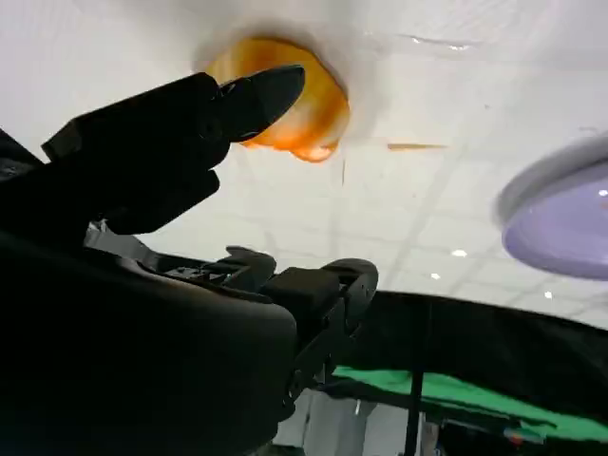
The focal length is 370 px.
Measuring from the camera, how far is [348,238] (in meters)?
0.453

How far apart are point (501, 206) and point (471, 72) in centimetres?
15.4

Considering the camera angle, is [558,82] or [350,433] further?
[350,433]

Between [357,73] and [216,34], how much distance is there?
0.087 metres

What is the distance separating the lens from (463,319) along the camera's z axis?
0.893 m

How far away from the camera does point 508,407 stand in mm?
886

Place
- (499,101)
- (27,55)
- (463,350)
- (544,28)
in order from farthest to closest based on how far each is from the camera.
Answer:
(463,350) → (27,55) → (499,101) → (544,28)

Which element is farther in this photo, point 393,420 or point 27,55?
point 393,420

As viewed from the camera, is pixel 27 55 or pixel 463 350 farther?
pixel 463 350

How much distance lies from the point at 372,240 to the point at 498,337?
61.5cm

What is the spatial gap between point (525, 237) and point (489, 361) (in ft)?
2.076

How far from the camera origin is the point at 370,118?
0.840ft

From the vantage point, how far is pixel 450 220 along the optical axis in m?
0.362

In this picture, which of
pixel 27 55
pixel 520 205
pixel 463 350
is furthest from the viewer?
pixel 463 350

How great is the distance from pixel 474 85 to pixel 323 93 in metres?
0.087

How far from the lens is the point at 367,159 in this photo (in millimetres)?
300

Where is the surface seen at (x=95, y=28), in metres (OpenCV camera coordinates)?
(-0.132, -0.129, 0.233)

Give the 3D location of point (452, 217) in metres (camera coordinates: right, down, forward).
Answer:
(0.142, -0.014, 0.355)

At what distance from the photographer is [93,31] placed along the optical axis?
235 millimetres

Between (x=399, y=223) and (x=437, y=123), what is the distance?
15.6 cm

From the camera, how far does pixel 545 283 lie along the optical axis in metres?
0.452

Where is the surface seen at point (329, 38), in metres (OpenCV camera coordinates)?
(0.014, -0.108, 0.206)

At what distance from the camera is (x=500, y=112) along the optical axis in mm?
228
